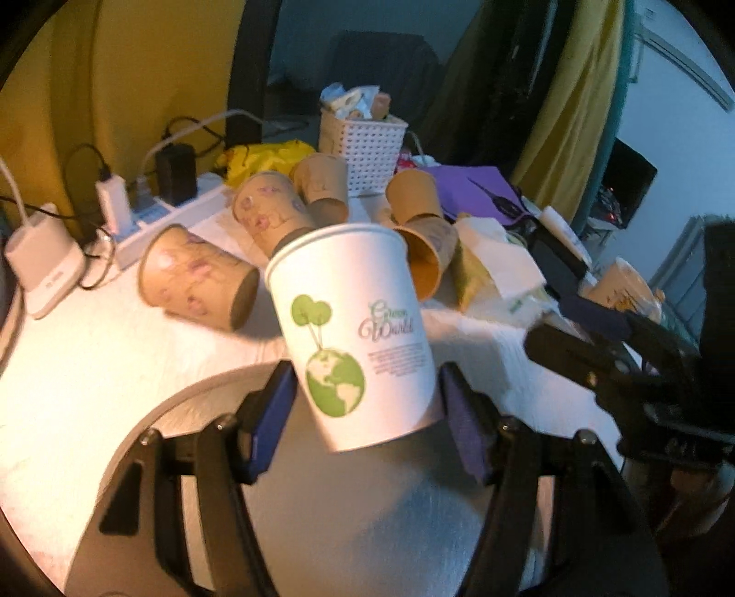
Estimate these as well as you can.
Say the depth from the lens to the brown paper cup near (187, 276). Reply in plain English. 166 mm from the camera.
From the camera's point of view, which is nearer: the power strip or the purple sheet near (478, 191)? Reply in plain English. The power strip is nearer the lens.
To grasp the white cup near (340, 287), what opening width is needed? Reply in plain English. Roughly 57 mm.
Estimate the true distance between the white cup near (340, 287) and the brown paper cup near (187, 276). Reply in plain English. Looks like 127 mm.
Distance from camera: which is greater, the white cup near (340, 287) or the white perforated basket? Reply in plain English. That would be the white perforated basket.
